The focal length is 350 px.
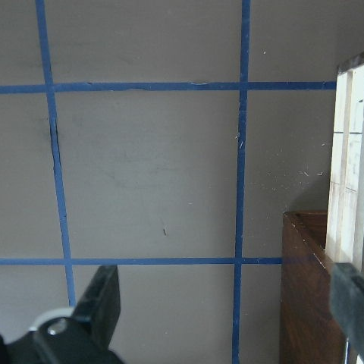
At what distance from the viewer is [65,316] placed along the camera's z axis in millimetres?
97

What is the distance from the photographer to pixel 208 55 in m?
0.431

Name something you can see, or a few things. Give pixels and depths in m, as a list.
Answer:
- dark cabinet (307, 288): 0.375 m

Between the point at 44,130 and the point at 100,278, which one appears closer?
the point at 100,278

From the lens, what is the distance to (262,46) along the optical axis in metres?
0.427

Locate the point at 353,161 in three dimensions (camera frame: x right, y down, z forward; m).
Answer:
(0.151, -0.018, 0.306)

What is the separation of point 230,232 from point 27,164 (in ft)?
0.929

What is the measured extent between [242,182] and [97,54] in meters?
0.243

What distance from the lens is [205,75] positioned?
436mm

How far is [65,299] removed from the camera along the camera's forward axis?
1.660 feet

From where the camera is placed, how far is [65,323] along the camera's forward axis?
9.4 cm

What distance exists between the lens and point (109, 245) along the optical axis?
0.487 m

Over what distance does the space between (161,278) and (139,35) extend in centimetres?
32.0

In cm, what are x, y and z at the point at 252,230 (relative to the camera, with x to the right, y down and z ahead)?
(9.5, 6.7, 47.5)

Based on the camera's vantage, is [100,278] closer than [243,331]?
Yes

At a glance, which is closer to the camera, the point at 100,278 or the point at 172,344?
the point at 100,278

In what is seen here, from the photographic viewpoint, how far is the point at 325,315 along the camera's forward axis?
0.329 metres

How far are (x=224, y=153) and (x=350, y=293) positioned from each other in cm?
34.6
